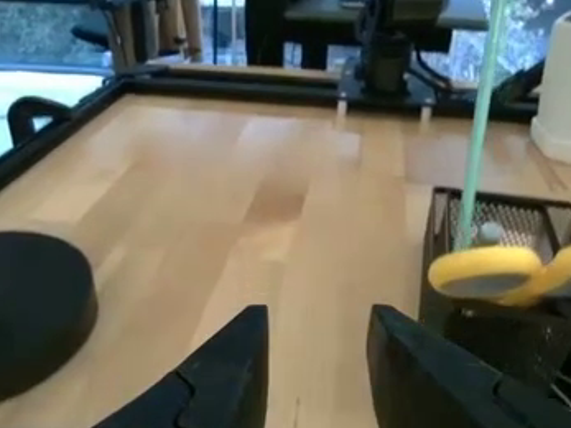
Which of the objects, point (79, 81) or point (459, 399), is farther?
point (79, 81)

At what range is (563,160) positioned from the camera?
599 mm

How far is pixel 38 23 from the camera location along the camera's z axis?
3.257 metres

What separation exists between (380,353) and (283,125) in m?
0.601

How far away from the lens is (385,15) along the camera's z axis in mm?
657

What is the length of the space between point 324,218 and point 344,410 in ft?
0.693

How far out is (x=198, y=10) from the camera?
3206 millimetres

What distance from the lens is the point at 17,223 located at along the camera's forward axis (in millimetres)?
453

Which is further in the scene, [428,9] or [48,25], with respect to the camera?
[48,25]

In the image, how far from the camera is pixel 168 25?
2.946 m

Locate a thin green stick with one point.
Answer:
(479,109)

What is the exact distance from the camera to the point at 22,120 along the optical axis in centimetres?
61.9

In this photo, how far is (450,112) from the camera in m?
0.711

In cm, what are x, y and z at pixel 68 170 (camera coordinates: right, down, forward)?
(-22.6, -4.5, 54.4)

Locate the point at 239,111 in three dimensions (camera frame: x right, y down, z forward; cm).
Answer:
(-6.2, -13.6, 71.4)

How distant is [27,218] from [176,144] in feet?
0.668

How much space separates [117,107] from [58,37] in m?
3.008

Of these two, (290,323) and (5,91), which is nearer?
(290,323)
